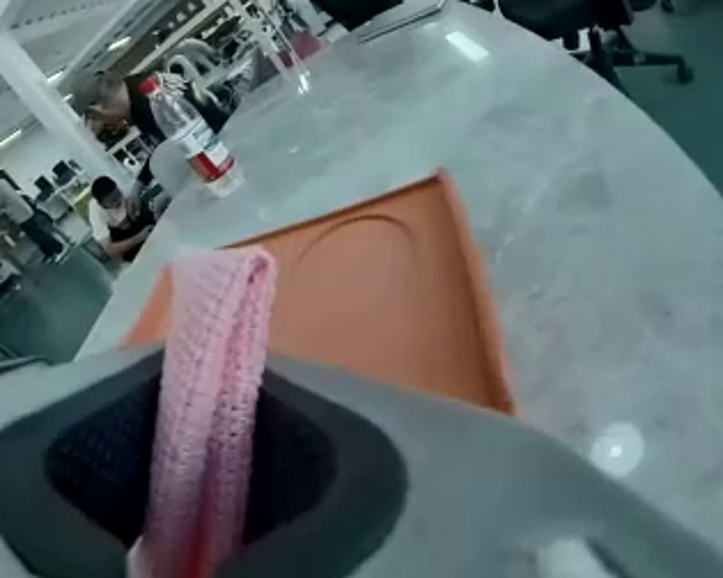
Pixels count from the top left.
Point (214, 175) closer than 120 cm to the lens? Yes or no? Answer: Yes.
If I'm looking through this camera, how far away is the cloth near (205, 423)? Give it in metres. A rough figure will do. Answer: Depth: 0.07 m.
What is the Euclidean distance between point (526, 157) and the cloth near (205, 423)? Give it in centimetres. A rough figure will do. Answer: Roughly 32 cm.
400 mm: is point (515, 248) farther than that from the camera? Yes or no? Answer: No.
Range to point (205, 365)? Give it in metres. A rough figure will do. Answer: Around 0.07 m.
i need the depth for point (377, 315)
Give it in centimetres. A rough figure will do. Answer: The depth is 19 cm.
